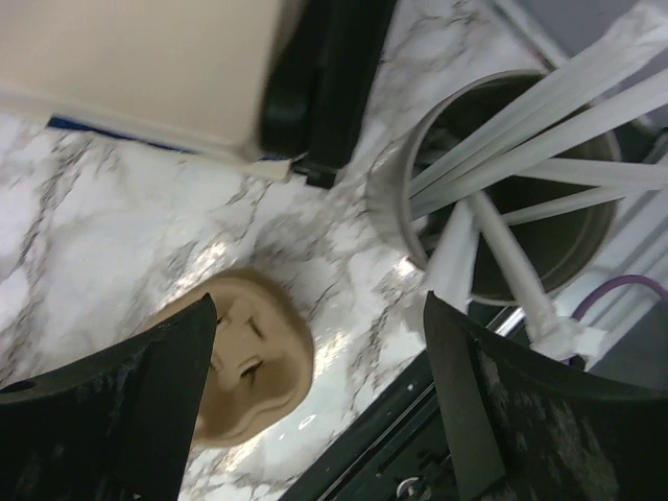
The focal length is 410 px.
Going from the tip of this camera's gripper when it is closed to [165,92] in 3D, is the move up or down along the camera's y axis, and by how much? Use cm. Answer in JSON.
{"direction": "up", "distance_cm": 6.0}

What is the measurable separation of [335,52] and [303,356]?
0.205 metres

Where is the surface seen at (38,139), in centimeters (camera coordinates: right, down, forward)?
(-24.0, -9.1, 32.5)

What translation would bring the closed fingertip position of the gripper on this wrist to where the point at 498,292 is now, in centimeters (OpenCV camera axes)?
(8.5, 0.0, 5.0)

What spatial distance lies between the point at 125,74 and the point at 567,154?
197 mm

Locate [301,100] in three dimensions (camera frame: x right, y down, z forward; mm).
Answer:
(-10, -41, 110)

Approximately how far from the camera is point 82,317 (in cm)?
34.5

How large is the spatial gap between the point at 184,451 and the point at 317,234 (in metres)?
0.241

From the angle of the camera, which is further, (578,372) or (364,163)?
(364,163)

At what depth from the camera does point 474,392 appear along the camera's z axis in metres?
0.094

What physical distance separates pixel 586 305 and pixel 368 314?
0.192 metres

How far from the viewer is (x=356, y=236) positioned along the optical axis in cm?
34.4

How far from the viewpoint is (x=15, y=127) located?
0.324m

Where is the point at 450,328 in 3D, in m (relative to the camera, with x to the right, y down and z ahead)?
(0.032, 0.021, 0.114)

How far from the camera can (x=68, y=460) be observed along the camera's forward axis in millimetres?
66

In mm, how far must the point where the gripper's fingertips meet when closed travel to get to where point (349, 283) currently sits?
200

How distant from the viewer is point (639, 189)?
15.7cm

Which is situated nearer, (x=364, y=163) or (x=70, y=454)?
(x=70, y=454)

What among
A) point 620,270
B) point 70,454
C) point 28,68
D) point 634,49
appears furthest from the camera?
point 620,270

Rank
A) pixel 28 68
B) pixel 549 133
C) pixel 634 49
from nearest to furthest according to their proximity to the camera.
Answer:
pixel 28 68 < pixel 634 49 < pixel 549 133

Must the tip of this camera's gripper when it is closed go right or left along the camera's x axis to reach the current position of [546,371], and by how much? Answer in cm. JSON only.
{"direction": "right", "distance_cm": 4.7}

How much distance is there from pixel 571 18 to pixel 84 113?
14.83 inches

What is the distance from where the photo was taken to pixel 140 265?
341 millimetres

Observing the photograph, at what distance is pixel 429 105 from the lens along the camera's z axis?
1.087ft

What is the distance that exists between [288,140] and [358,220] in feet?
0.749

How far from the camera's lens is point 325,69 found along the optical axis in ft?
0.360

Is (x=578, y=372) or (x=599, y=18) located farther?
(x=599, y=18)
